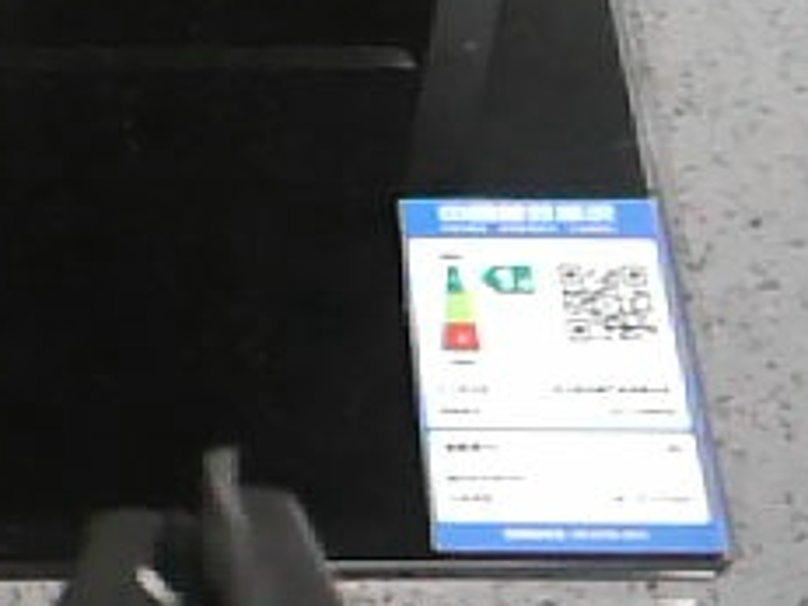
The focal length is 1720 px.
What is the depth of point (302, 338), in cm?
29.1
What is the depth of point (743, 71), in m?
0.336
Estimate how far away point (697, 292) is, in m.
0.307
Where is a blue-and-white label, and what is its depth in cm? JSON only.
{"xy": [561, 376], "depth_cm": 28.7}
